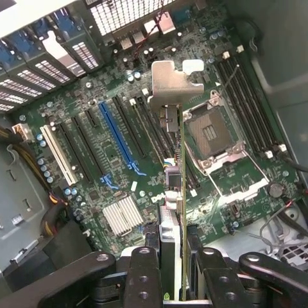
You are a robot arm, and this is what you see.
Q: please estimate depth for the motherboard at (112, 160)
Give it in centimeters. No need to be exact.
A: approx. 35 cm
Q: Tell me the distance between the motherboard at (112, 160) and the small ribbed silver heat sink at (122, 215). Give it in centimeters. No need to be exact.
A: approx. 8 cm
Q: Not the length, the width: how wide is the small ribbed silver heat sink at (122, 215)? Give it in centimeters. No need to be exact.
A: approx. 4 cm
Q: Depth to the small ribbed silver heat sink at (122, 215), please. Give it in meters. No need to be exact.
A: approx. 0.35 m
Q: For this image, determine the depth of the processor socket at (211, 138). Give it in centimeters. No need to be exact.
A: approx. 35 cm
